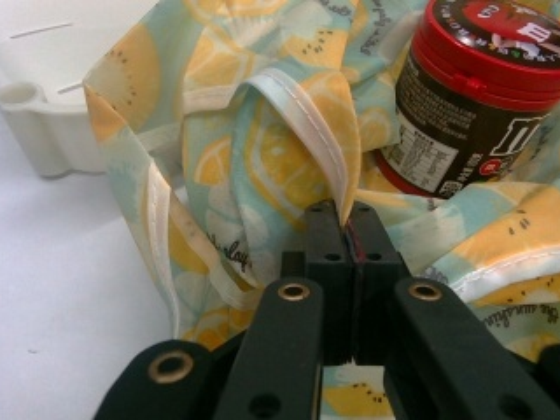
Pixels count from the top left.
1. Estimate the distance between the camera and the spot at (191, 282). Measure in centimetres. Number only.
10.7
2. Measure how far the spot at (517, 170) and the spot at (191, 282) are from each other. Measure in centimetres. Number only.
15.6
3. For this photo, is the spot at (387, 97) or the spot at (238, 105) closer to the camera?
spot at (238, 105)
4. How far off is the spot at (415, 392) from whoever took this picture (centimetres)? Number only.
6.4
